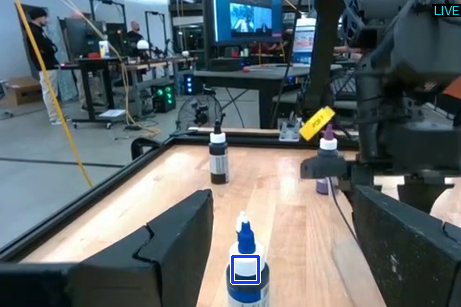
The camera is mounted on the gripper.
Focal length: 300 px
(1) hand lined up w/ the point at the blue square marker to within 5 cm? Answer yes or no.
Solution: no
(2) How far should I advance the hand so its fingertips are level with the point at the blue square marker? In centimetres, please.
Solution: 8.4 cm
